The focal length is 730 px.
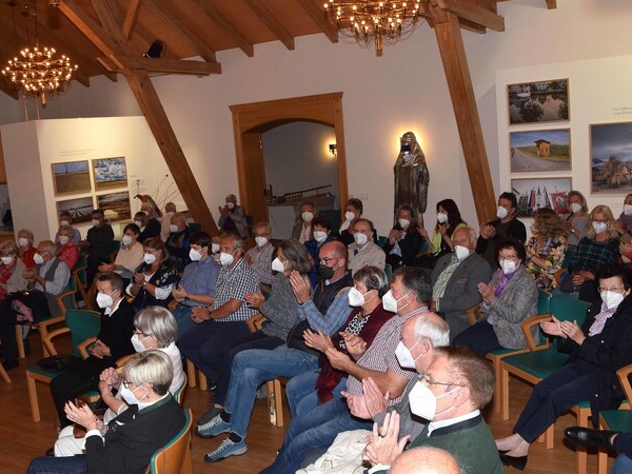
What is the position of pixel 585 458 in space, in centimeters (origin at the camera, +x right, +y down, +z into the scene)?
(160, 132, 438)

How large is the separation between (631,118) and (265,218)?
7.38 metres

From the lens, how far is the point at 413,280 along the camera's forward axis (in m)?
4.33

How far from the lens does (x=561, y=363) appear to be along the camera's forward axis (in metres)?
5.00

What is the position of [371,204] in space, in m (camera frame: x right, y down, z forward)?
(0.94, -0.55, 12.47)

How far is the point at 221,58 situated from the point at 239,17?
63.6 inches

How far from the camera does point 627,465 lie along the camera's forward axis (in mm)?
3624

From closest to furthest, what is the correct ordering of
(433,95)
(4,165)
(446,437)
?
(446,437) → (433,95) → (4,165)

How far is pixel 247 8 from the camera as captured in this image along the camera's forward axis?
38.9 feet

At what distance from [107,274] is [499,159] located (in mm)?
6498

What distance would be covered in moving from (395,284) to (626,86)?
628 centimetres

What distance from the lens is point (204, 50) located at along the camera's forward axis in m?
13.4

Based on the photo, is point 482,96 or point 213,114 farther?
point 213,114

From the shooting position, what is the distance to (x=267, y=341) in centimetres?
572

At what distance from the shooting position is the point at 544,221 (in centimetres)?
699

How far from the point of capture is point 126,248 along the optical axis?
355 inches

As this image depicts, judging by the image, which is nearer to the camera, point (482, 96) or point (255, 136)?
point (482, 96)

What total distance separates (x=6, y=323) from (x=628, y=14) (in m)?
8.29

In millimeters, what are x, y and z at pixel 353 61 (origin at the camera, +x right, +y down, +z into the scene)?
(620, -2912, 12149)

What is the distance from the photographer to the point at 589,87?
31.1 feet

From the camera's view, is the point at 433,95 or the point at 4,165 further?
the point at 4,165

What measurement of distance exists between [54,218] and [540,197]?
842 centimetres

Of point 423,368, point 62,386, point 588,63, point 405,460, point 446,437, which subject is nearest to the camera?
point 405,460
